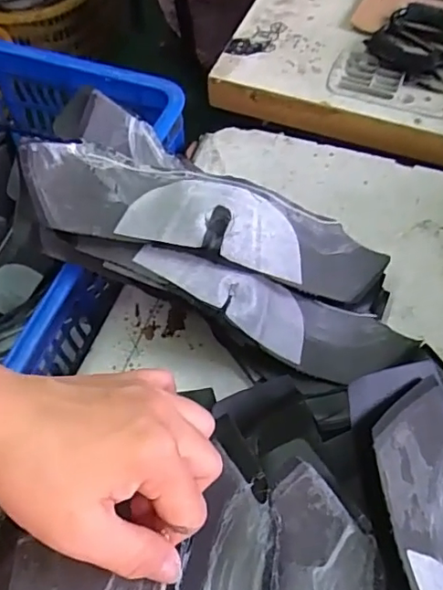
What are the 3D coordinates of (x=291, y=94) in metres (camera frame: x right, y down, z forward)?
(0.079, -0.222, 0.614)

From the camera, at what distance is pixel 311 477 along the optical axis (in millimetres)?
272

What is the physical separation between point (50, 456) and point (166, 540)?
2.56 inches

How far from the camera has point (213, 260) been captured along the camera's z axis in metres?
0.42

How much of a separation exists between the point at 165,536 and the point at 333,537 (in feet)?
0.28

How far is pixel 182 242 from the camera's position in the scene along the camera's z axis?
1.363 feet

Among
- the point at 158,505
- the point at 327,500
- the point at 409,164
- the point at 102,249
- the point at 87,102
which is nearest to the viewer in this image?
the point at 158,505

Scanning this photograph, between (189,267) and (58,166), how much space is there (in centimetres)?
13.6

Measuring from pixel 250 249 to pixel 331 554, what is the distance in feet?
0.74

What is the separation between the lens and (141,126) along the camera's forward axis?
54.4 centimetres

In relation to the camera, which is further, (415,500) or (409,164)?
(409,164)

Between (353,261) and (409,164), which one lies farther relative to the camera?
(409,164)

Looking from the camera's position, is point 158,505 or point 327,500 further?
point 327,500

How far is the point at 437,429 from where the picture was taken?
0.30m

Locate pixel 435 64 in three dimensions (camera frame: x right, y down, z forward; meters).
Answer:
(0.236, -0.254, 0.602)

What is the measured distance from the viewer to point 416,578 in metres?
0.24

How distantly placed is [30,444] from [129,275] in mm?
268

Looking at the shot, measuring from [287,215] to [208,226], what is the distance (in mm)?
73

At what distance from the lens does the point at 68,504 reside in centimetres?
20.5

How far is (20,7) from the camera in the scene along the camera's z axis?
1.69 meters

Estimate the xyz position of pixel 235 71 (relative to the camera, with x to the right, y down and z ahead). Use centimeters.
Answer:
(1.6, -25.3, 63.3)

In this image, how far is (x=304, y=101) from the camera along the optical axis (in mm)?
609

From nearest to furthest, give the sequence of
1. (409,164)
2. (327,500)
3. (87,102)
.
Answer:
(327,500) < (87,102) < (409,164)
